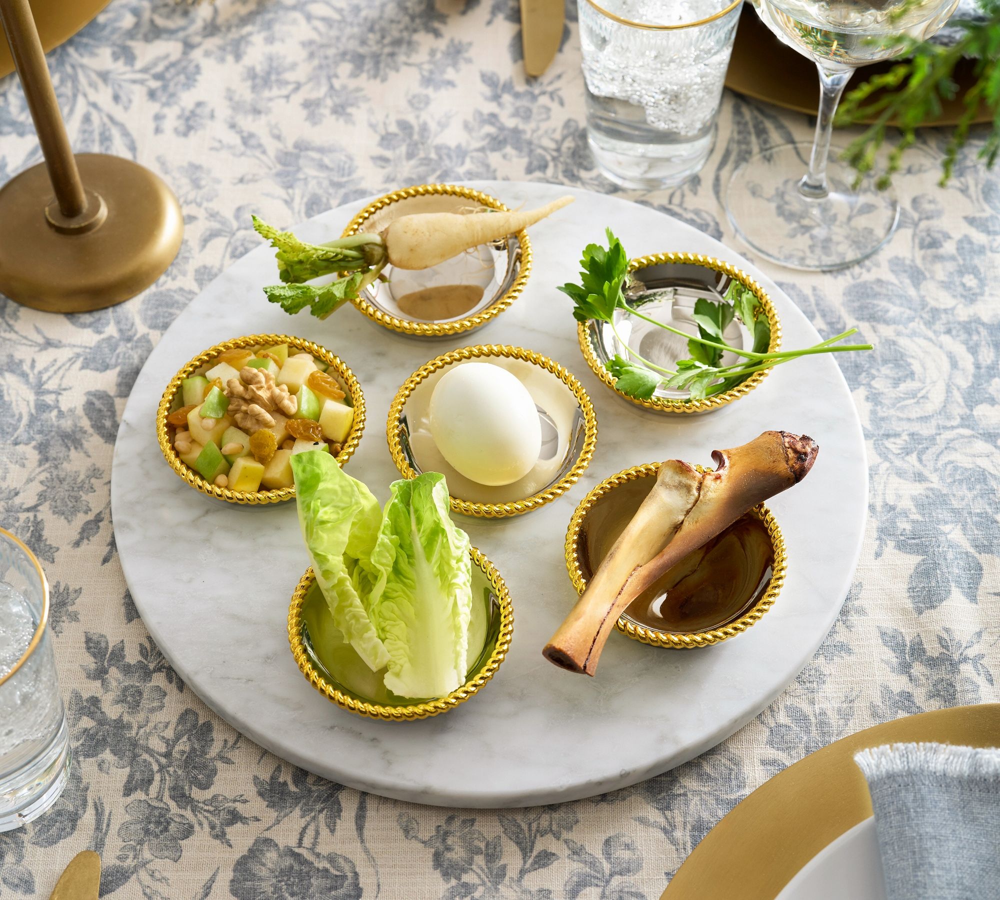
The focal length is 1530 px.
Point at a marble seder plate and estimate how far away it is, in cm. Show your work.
Position in the image: (531, 703)
Opposite edges: (123, 559), (861, 535)
Apparent size = sqrt((861 - 123)**2 + (559 - 535)**2) = 738 px
True size ~ 31.6 cm
Distance from the camera = focal length * true size / apparent size = 1530 * 31.6 / 738 = 65.5 cm
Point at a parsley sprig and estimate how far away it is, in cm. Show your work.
Position in the image: (700, 345)
Opposite edges: (559, 288), (871, 348)
Apparent size = sqrt((871 - 559)**2 + (348 - 288)**2) = 318 px
True size ~ 14.4 cm
Distance from the camera = focal length * true size / apparent size = 1530 * 14.4 / 318 = 69.3 cm
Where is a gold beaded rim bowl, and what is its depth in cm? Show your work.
Position in the image: (366, 681)
Opposite edges: (298, 665), (512, 633)
Apparent size = sqrt((512 - 298)**2 + (665 - 633)**2) = 216 px
True size ~ 8.7 cm
Distance from the camera = focal length * true size / apparent size = 1530 * 8.7 / 216 = 61.6 cm
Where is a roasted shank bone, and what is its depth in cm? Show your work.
Position in the image: (676, 533)
Opposite edges: (544, 655), (786, 431)
Apparent size = sqrt((786 - 544)**2 + (655 - 431)**2) = 330 px
True size ~ 13.4 cm
Distance from the camera = focal length * true size / apparent size = 1530 * 13.4 / 330 = 62.1 cm
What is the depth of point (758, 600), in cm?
62.3
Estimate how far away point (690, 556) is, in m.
0.640
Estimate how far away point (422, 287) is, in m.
0.748
